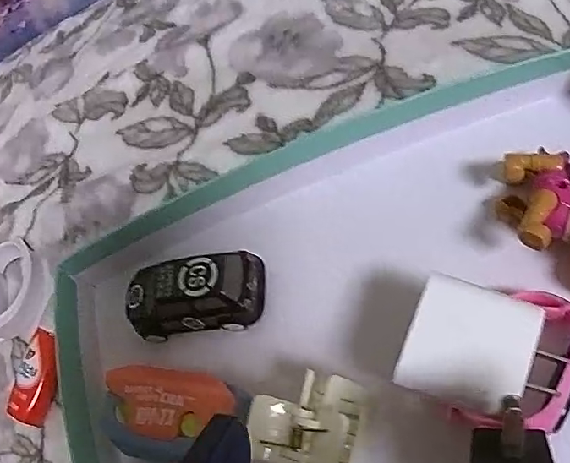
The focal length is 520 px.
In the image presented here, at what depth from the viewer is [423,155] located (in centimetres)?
24.2

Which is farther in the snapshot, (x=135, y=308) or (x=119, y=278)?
(x=119, y=278)

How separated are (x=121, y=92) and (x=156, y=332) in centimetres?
18.3

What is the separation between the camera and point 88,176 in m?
0.322

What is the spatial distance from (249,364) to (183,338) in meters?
0.038

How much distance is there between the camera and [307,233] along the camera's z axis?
24.4 centimetres

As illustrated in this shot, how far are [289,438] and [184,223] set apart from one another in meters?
0.130

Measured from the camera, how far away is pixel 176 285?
223 mm

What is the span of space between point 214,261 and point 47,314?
13.5 centimetres

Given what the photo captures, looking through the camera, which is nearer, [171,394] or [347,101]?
[171,394]

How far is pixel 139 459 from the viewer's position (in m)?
0.214

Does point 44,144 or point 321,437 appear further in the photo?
point 44,144

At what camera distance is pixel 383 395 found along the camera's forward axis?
0.199 metres

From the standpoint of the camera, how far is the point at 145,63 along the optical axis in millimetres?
343

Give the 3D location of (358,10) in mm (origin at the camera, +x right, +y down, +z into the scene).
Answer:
(39, -140, 306)

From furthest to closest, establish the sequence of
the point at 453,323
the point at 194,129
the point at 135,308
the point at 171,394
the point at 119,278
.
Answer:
1. the point at 194,129
2. the point at 119,278
3. the point at 135,308
4. the point at 171,394
5. the point at 453,323

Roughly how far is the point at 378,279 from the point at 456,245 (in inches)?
1.46

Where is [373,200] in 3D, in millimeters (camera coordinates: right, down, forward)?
(41, -14, 240)

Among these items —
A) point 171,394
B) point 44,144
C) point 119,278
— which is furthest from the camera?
point 44,144

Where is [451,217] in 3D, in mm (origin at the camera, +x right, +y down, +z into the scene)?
(74, -7, 223)

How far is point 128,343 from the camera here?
25.4 cm

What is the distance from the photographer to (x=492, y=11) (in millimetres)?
274

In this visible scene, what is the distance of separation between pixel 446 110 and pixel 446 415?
5.46 inches
